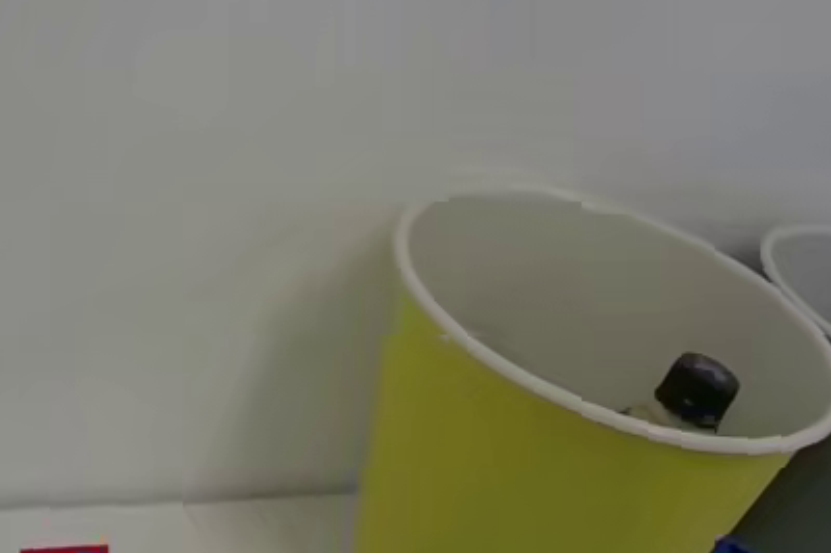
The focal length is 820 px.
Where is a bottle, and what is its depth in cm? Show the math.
Position in the image: (694, 391)
Endpoints: (661, 382), (724, 413)
Size in pixels = √((724 - 661)² + (413 - 382)²) = 70 px
Actual size ≈ 3.5 cm
Depth = focal length · actual size / size in pixels = 820 · 3.5 / 70 = 41.0 cm
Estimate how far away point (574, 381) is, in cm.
48.8
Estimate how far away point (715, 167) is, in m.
0.48
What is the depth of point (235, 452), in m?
0.49
